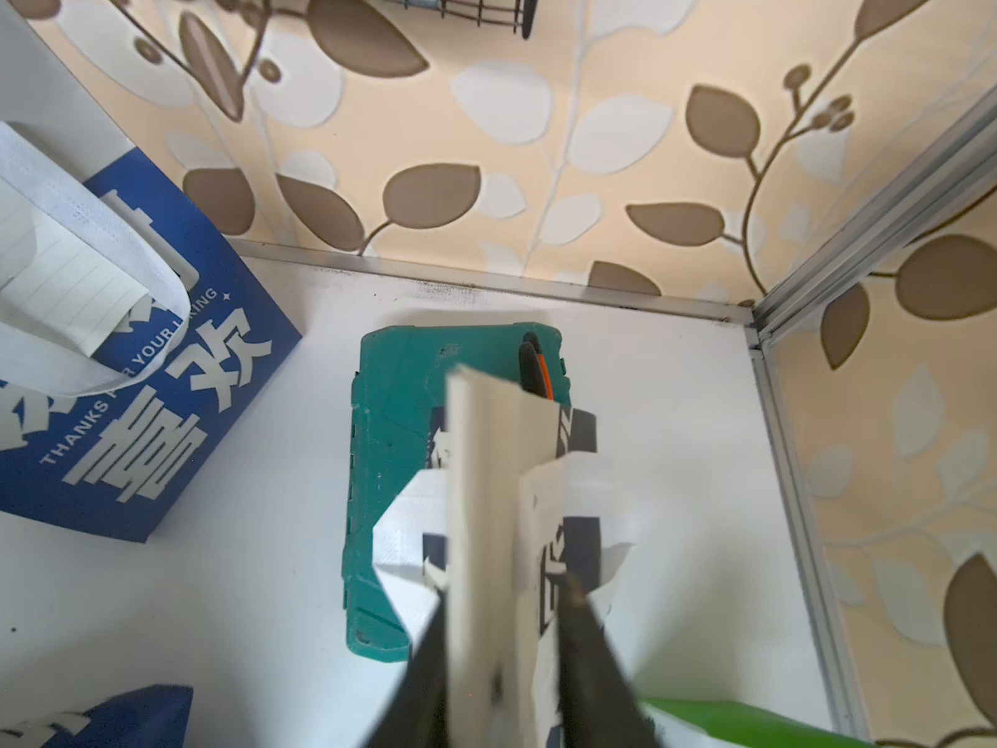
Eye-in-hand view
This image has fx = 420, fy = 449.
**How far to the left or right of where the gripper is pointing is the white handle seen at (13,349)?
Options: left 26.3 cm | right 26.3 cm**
left 26.3 cm

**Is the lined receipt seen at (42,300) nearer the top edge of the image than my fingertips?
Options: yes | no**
yes

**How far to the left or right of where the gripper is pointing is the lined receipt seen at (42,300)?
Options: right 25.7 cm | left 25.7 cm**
left 25.7 cm

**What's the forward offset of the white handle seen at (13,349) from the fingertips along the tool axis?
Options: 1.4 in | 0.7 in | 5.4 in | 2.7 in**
5.4 in

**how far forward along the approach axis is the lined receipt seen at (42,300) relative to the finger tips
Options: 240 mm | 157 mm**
157 mm

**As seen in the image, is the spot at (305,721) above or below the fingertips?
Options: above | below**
below

